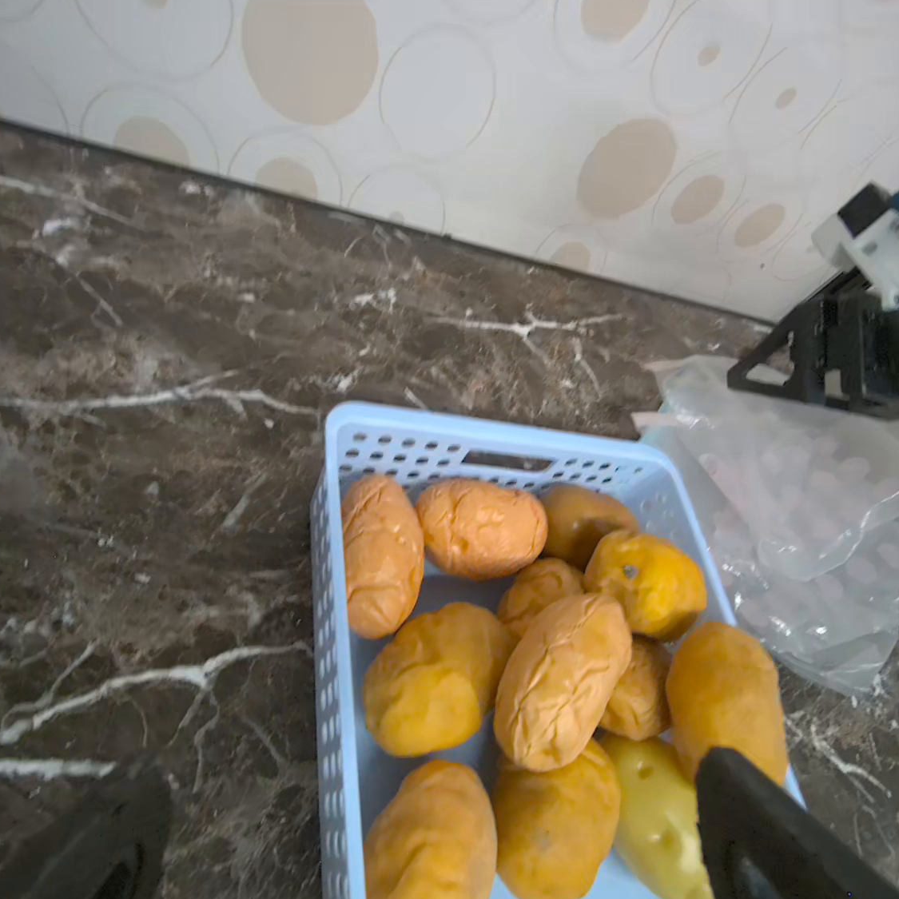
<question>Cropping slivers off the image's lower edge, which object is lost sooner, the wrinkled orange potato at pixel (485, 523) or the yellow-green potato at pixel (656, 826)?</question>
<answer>The yellow-green potato.</answer>
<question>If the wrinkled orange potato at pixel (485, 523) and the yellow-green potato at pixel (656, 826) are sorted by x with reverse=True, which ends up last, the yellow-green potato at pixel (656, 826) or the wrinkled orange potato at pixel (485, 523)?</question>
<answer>The wrinkled orange potato.</answer>
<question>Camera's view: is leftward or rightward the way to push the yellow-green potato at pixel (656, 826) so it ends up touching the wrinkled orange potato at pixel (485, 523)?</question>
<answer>Leftward.</answer>
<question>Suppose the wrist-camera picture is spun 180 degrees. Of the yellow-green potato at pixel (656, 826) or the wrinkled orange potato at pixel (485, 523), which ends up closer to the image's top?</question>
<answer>The yellow-green potato.</answer>
